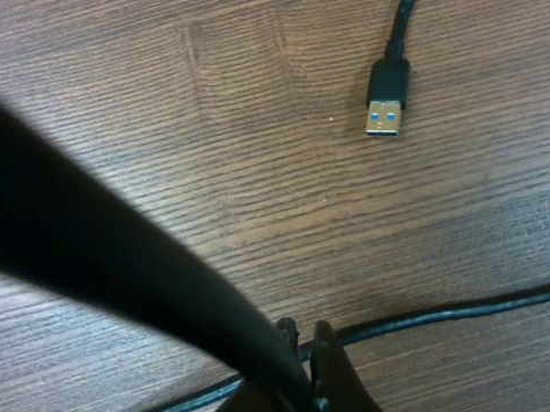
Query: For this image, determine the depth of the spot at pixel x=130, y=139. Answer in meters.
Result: 0.151 meters.
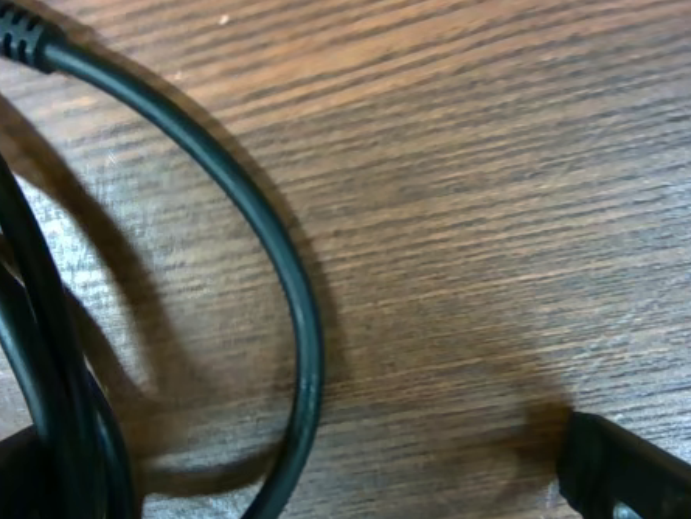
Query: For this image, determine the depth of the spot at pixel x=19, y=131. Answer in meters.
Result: 0.089 meters.
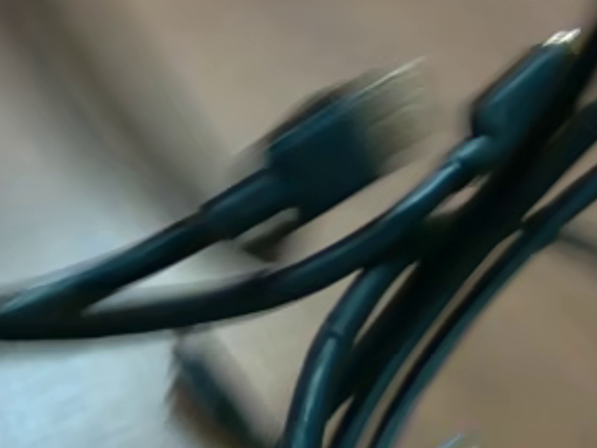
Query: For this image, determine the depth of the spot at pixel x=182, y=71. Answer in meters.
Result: 0.315 meters.
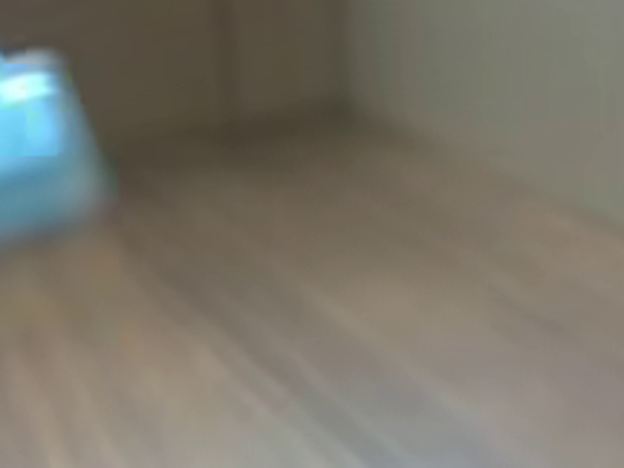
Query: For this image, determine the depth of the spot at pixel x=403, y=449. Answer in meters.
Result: 0.426 meters.
